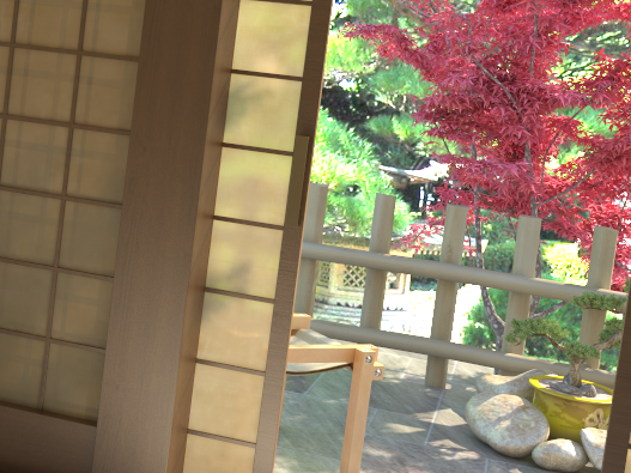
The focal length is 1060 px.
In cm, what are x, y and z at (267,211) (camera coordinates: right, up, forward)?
(-16, 8, 357)

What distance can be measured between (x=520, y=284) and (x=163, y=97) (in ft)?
9.96

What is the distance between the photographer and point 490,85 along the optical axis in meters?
6.29

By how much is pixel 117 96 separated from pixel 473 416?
2.60 metres

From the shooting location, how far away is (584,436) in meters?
4.98

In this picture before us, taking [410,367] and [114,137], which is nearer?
[114,137]

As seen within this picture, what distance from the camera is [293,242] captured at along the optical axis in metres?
3.55

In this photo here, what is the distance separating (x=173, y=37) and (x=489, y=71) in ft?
10.8

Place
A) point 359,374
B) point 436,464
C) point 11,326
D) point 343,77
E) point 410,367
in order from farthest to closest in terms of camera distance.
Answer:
point 343,77, point 410,367, point 436,464, point 359,374, point 11,326

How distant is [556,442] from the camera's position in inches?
195

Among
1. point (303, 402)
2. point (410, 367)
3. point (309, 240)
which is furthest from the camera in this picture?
point (410, 367)

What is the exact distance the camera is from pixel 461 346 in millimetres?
5991

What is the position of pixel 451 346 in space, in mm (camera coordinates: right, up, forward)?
(745, -602, 5994)

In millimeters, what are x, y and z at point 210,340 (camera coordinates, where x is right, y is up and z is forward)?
(-363, -357, 3654)

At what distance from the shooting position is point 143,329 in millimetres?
3482

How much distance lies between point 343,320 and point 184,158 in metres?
6.45

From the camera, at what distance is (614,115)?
6.72 meters

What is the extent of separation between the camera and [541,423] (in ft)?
16.7

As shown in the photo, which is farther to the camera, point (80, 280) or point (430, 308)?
point (430, 308)

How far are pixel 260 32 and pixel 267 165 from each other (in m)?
0.44

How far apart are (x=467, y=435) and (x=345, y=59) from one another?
486 cm

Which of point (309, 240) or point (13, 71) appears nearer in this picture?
point (13, 71)

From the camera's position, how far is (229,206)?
359 cm
